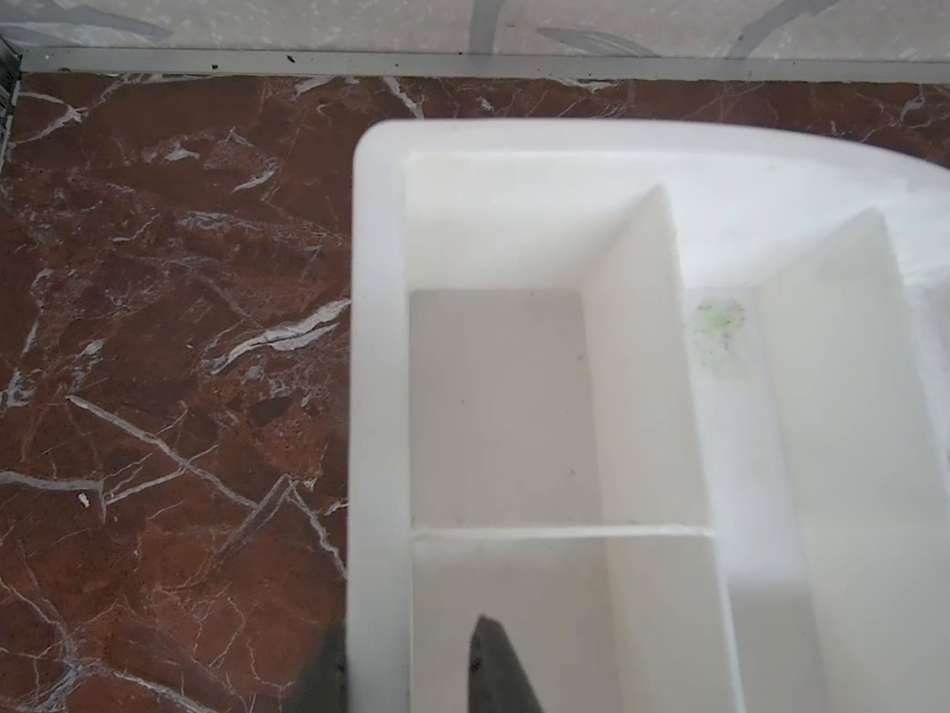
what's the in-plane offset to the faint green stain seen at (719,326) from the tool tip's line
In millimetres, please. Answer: Jog 89 mm to the right and 15 mm up.
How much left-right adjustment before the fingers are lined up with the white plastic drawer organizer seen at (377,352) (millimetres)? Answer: From here, 6 mm to the left.
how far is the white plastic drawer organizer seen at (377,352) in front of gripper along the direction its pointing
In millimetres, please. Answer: 24 mm from the fingertips.
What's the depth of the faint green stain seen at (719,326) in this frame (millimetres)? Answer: It's roughly 163 mm from the lens.
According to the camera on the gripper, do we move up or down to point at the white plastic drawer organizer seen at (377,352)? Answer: Go up to aim at the white plastic drawer organizer seen at (377,352).
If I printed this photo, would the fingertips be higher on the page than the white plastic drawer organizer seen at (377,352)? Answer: No.
